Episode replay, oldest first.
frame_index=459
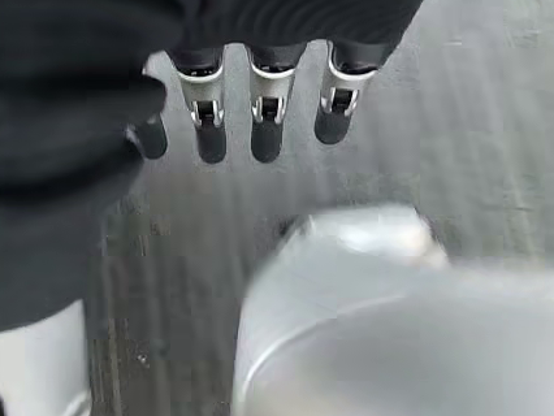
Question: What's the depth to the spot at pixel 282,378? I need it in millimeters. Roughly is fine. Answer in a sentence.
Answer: It's 101 mm away.

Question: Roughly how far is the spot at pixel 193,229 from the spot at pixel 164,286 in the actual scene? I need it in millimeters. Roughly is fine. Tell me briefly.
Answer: Around 97 mm, point to point.

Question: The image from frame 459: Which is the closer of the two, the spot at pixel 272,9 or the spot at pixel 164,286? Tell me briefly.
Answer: The spot at pixel 272,9, by the look of it.

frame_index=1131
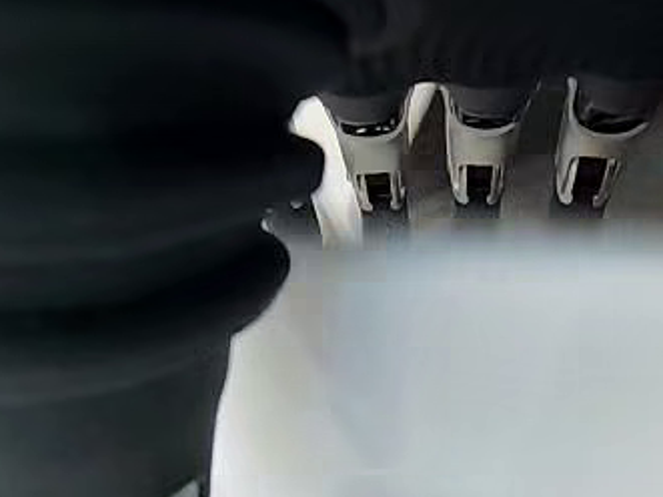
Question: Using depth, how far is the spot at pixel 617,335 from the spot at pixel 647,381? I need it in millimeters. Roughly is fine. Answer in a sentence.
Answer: It's about 8 mm.

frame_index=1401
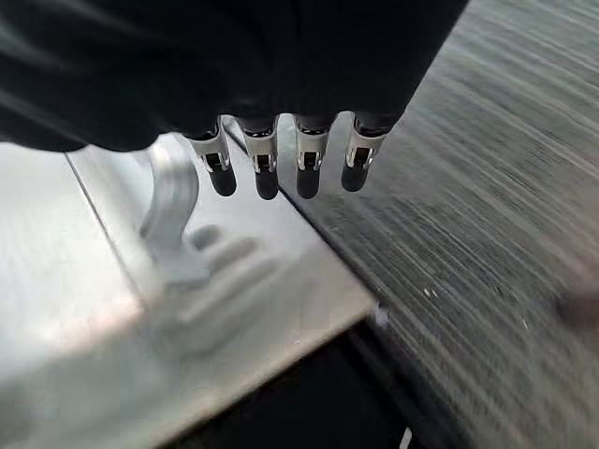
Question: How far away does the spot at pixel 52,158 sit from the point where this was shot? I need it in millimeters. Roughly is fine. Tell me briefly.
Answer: About 287 mm from the camera.

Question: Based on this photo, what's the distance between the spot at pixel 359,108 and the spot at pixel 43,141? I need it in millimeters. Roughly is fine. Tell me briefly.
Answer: Approximately 76 mm.

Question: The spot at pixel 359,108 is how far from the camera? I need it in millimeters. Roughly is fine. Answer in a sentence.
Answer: It's roughly 77 mm from the lens.

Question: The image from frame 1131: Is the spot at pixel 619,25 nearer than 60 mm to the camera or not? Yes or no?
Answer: no

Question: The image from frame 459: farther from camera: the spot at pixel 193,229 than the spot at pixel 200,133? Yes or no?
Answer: yes

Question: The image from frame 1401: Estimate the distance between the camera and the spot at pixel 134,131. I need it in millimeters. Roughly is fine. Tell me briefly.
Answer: Roughly 67 mm.

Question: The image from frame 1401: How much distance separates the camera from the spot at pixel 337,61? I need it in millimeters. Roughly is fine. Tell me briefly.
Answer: Depth: 59 mm.

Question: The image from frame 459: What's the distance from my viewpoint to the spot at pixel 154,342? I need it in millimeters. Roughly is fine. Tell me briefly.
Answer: Estimated at 594 mm.

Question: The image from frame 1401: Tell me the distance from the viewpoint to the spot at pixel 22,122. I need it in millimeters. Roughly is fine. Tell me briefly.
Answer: Roughly 61 mm.

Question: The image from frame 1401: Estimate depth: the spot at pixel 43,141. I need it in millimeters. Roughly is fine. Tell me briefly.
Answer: 67 mm, roughly.

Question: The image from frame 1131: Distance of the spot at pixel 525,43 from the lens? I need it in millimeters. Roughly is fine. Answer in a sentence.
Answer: The camera is 82 mm from the spot at pixel 525,43.

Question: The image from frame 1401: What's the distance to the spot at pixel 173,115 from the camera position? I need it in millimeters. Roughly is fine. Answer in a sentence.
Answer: It's about 65 mm away.

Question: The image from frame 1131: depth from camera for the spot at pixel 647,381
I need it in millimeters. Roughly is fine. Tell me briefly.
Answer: Approximately 83 mm.

